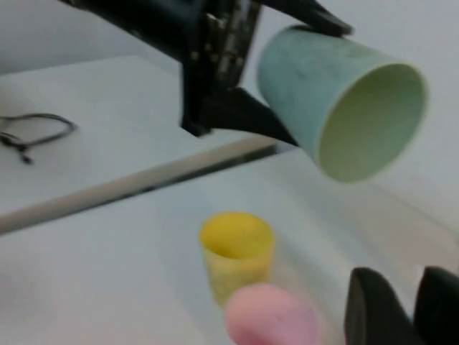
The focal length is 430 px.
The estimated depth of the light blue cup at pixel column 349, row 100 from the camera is 10 in.
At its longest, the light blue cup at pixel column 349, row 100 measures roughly 4 in.
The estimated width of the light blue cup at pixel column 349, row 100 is 3 in.
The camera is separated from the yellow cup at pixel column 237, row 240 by 19 in.
